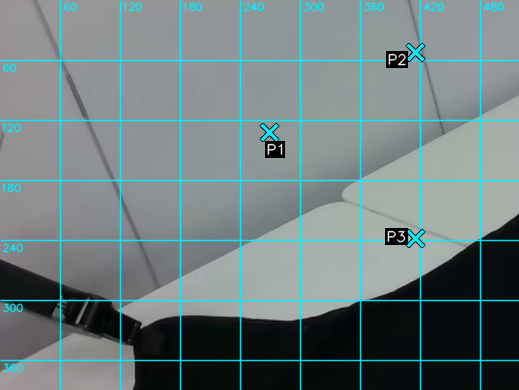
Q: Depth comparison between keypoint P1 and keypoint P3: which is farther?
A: keypoint P1
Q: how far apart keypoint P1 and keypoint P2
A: approx. 20.3 centimeters
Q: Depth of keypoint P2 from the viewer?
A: approx. 89.7 centimeters
